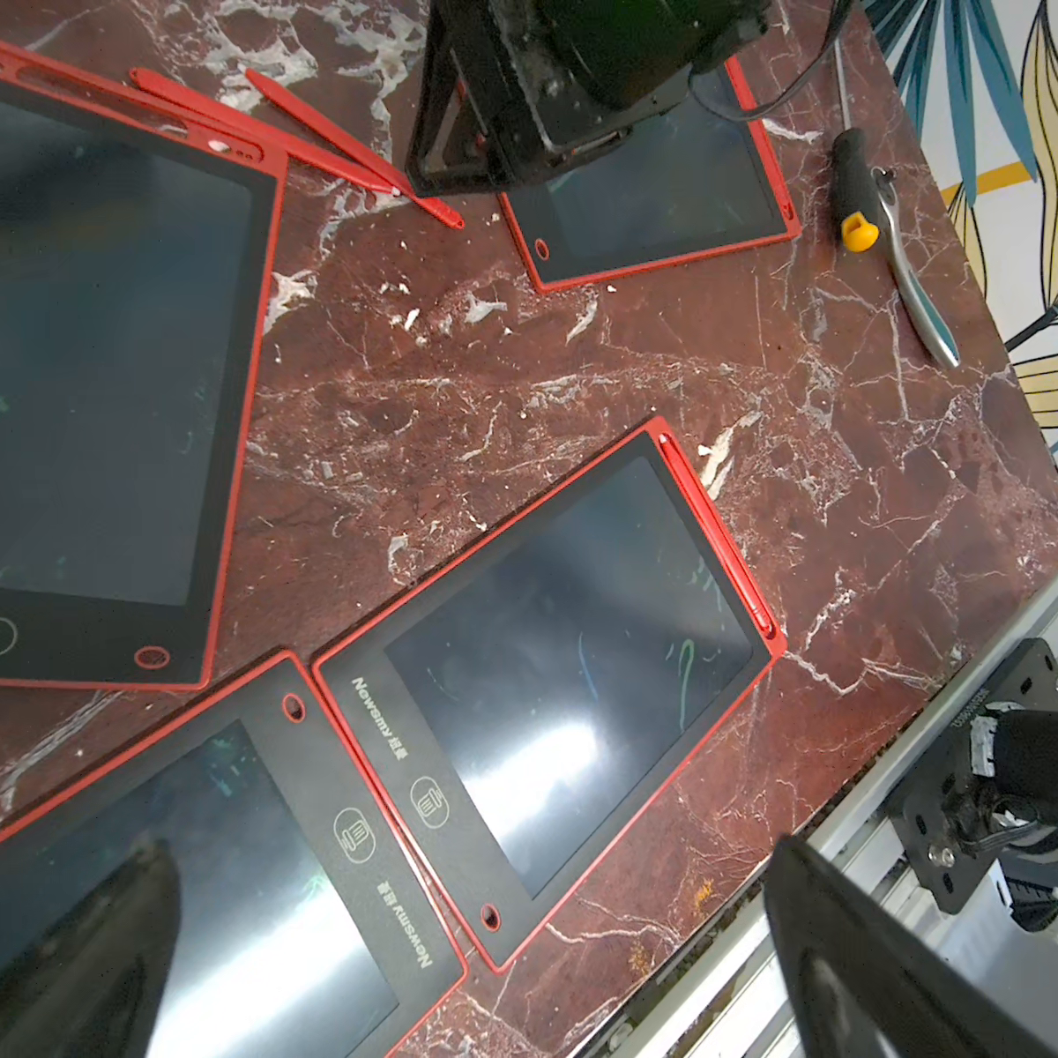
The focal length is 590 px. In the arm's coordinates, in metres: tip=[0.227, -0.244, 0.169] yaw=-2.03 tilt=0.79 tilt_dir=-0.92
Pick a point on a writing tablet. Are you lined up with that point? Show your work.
Writing tablet: pixel (199, 909)
Going straight down, the gripper lands at: (310, 747)
Offset right in the image ≈ -0.035 m
Offset up in the image ≈ -0.049 m
Image right, in the arm's axes = (cos(yaw), sin(yaw)) = (cos(-2.03), sin(-2.03)) = (-0.443, -0.896)
Image up, in the arm's axes = (-sin(yaw), cos(yaw)) = (0.896, -0.443)
Move = offset right × image right + offset up × image up = -0.035 × (-0.443, -0.896) + (-0.049) × (0.896, -0.443) = (-0.028, 0.053) m
Goal = tip + move = (0.227, -0.244) + (-0.028, 0.053) = (0.199, -0.191) m
Length of the move = √((-0.028)² + 0.053²) = 0.060 m
Lined up (within 0.02 m)? 0.060 ≥ 0.02, so no
